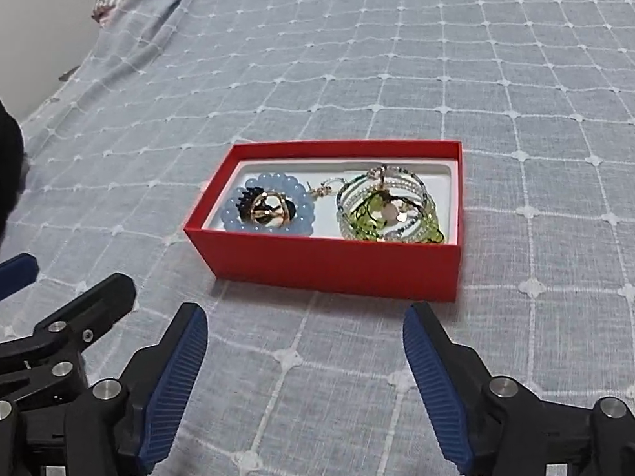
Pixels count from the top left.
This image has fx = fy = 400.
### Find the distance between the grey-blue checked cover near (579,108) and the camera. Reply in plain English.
Depth: 341 millimeters.

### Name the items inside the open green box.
The box is red, not green; it holds bracelets and other small accessories.

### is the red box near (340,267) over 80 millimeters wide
yes

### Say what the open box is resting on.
The open box is resting on a grey checked cloth.

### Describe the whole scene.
An open red box with a white interior sits on a grey cloth patterned with pale crossing lines. Inside it are bracelets and other small accessories, including a pale blue scalloped ring-shaped item and some green pieces. Black and blue gripper fingers reach in from the bottom of the view.

